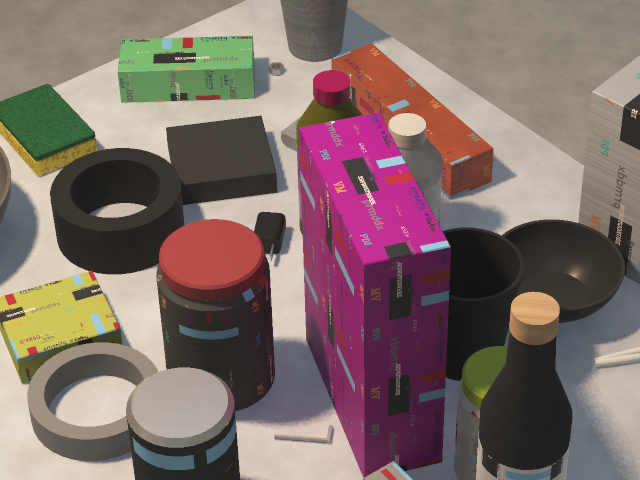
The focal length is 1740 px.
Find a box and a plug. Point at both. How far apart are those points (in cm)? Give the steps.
Box: pixel (222, 159), depth ≈ 152.0 cm
Plug: pixel (271, 231), depth ≈ 145.3 cm
Difference across the image ≈ 7.8 cm
Depth difference = 152.0 - 145.3 = 6.7 cm
Total distance = √(difference across the image² + depth difference²) = √(7.8² + 6.7²) = 10.3 cm
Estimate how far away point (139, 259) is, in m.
1.44
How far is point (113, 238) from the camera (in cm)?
141.9
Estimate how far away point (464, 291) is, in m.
1.36
